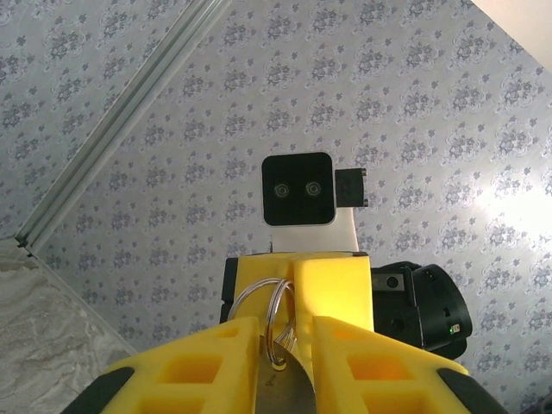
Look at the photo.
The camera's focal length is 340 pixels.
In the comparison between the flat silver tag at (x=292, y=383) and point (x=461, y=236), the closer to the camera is the flat silver tag at (x=292, y=383).
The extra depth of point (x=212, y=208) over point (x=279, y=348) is 610 millimetres.
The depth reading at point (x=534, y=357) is 661 millimetres.
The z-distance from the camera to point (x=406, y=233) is 662 millimetres.
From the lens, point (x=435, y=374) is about 61 millimetres away.
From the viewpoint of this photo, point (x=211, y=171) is 699 millimetres away.
